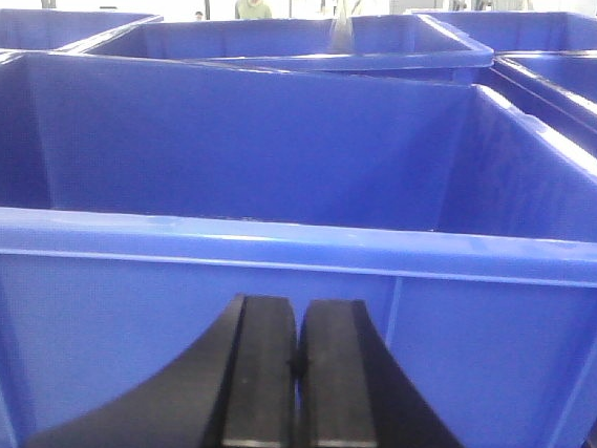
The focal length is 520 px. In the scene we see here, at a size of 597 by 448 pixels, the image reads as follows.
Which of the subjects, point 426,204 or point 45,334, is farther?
point 426,204

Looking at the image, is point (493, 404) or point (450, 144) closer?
point (493, 404)

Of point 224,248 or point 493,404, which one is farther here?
point 493,404

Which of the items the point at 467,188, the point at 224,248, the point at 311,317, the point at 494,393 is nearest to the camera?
the point at 311,317

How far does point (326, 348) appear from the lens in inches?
3.70

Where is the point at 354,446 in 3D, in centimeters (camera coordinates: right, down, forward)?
(0.7, 3.0, 7.1)

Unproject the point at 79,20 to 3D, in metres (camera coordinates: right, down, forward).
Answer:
(-0.406, -0.377, 0.946)

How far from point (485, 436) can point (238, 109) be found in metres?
0.368

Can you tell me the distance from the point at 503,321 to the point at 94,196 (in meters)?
0.448

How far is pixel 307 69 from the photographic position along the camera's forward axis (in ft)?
1.811

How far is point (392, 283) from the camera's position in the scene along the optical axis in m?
0.242

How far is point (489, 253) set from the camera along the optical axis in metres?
0.233

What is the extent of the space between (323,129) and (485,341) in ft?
1.075

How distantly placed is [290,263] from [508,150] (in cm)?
28.0

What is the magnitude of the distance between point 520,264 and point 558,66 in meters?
0.586

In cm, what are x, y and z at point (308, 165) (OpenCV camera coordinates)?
(1.1, -6.4, 55.9)

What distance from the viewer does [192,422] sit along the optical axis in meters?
0.068

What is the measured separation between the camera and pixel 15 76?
48.1cm

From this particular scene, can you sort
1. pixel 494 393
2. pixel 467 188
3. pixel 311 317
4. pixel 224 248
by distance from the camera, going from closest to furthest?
pixel 311 317, pixel 224 248, pixel 494 393, pixel 467 188

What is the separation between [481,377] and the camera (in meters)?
0.278

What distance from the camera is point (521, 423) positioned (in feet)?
0.963

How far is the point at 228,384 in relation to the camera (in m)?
0.085
